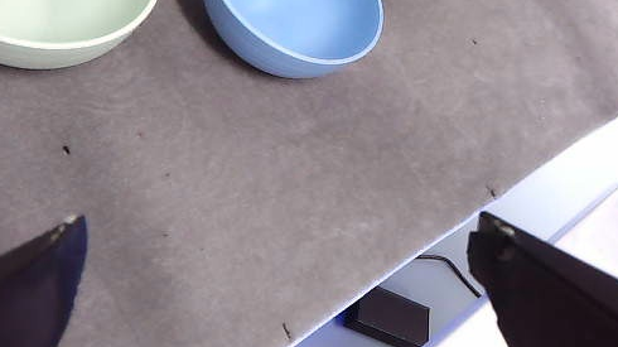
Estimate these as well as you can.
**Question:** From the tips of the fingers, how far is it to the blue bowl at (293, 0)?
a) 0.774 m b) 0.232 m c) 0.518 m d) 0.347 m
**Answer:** d

